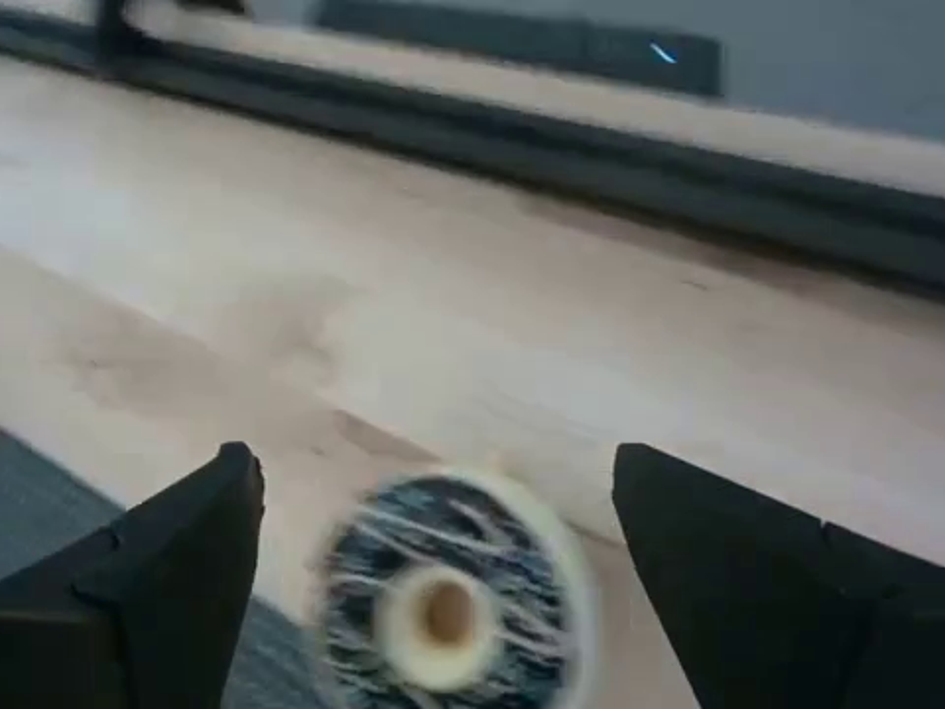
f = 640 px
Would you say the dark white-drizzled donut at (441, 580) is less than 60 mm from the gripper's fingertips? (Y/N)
N

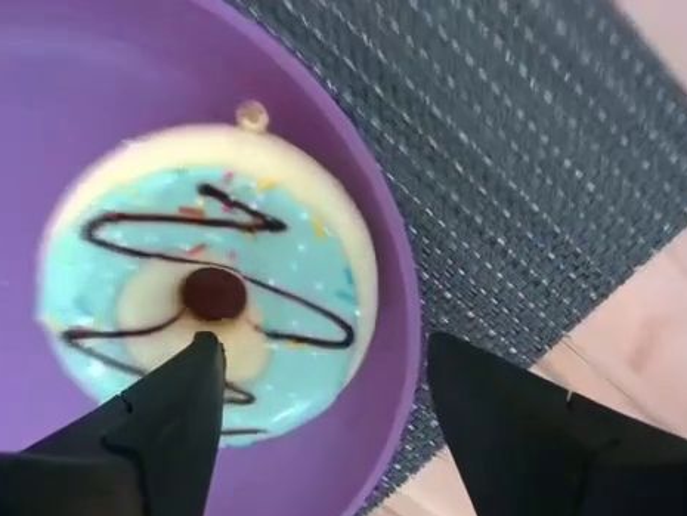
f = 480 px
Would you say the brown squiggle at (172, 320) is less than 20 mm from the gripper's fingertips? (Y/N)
N

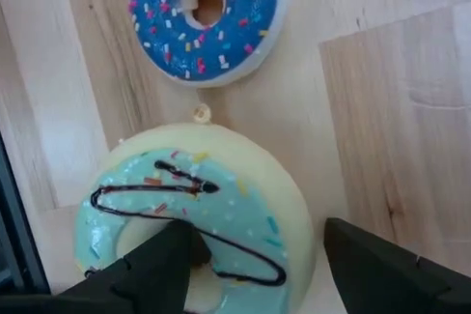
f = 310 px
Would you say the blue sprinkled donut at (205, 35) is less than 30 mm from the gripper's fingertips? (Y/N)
N

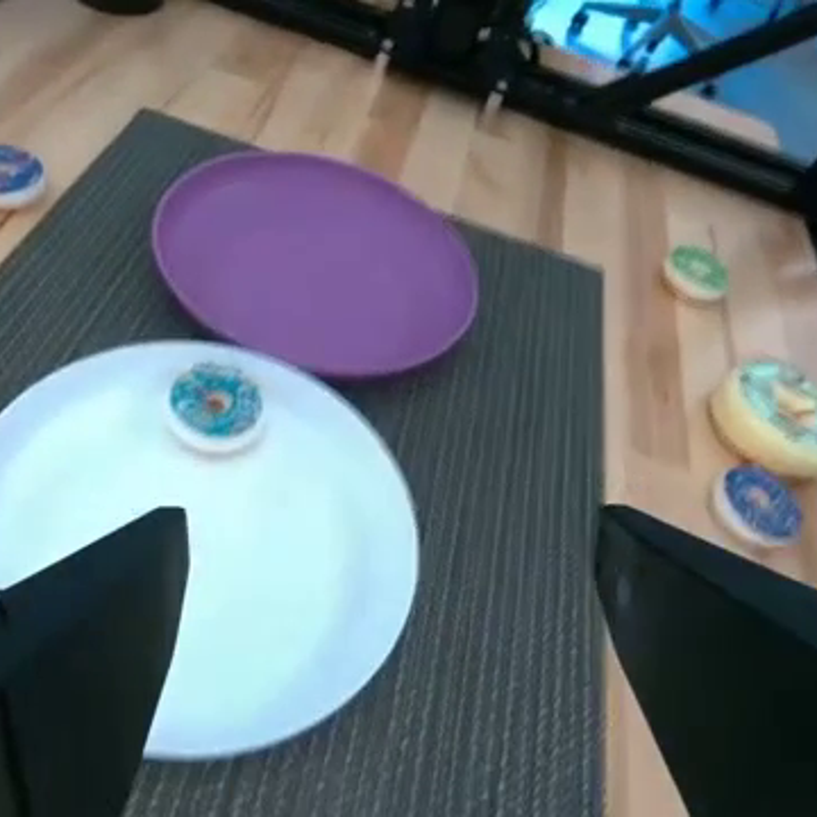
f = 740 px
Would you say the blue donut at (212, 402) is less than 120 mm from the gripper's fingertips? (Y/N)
N

